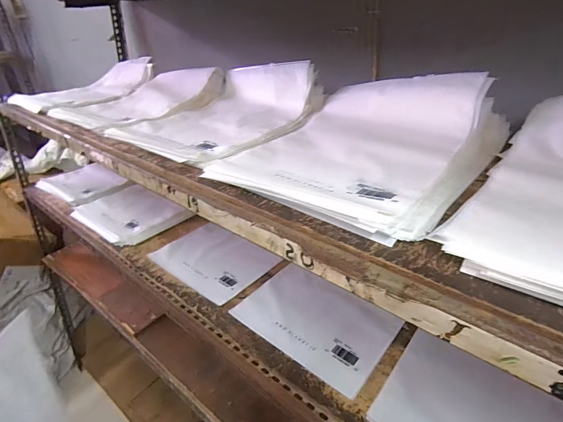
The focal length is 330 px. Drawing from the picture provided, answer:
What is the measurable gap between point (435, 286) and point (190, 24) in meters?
1.293

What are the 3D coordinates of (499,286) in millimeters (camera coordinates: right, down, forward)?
(193, 67, 295)

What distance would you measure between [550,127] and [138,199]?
3.579 ft

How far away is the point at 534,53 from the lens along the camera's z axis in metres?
0.653

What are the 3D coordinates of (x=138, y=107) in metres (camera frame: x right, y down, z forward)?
(-0.387, -0.281, 0.903)

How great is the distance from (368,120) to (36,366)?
61.3cm

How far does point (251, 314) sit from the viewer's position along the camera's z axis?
701mm

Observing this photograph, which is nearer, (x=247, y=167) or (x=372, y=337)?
(x=247, y=167)

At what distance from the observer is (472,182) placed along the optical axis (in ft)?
1.512

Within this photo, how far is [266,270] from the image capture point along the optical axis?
2.673ft

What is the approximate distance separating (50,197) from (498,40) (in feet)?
4.519

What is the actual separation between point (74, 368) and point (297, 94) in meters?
1.714

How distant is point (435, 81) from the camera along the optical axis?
1.876 feet

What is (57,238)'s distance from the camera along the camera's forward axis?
1424 mm

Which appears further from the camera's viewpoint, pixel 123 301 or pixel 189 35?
pixel 189 35

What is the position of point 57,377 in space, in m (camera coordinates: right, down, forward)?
(-1.049, 0.781, 1.568)

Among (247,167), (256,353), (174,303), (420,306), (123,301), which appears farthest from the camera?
(123,301)

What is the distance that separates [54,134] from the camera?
0.807 m

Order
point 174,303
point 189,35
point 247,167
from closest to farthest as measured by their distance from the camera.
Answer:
point 247,167, point 174,303, point 189,35

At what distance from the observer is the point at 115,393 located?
1.627m

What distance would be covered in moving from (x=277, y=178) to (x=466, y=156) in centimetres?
28.2

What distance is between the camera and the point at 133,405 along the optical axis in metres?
1.607

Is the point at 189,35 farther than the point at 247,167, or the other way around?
the point at 189,35
